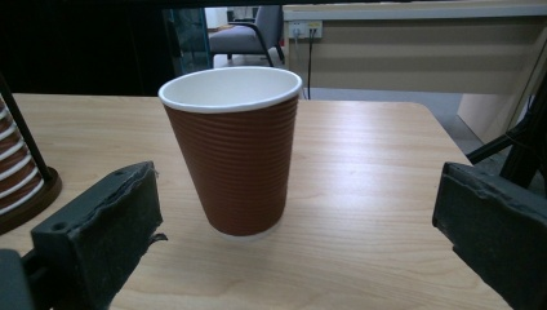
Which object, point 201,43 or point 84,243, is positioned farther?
point 201,43

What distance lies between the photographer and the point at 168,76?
1544mm

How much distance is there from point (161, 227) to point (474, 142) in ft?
6.444

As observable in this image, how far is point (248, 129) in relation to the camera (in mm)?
150

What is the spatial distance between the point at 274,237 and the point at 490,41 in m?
1.644

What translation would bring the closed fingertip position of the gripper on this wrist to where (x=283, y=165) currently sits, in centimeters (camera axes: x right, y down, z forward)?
(-0.2, -0.1, 7.3)

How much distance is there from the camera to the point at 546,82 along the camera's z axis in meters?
1.010

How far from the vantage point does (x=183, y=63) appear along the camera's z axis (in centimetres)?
168.1

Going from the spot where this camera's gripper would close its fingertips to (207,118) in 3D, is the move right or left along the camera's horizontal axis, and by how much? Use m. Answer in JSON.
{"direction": "left", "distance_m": 0.043}

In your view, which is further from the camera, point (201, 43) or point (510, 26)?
point (201, 43)

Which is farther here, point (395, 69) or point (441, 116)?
point (441, 116)

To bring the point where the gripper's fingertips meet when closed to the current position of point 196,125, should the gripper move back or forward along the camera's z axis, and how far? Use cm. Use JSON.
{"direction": "forward", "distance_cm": 3.7}

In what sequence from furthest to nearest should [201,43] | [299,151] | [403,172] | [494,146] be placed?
[201,43], [494,146], [299,151], [403,172]

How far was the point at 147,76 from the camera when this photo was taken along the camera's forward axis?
4.801 ft

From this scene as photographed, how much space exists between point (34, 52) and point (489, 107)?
7.790ft

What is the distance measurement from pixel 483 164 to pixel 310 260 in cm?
158.9

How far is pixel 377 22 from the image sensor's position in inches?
54.42

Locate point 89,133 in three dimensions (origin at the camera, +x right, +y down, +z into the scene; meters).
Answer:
(-0.254, -0.031, 0.387)

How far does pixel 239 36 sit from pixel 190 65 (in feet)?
5.827

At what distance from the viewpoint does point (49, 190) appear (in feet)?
0.842

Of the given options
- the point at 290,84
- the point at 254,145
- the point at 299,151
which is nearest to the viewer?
the point at 254,145

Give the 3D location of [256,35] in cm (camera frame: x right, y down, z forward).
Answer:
(-19.3, -143.1, 332.9)

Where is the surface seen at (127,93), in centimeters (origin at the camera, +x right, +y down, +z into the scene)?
(-76.9, -32.8, 147.5)

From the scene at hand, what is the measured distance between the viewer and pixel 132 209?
0.075 meters

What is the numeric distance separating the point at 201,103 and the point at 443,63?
1582 millimetres

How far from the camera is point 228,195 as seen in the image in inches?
7.01

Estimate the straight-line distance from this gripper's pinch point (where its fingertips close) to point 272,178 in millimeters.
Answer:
70
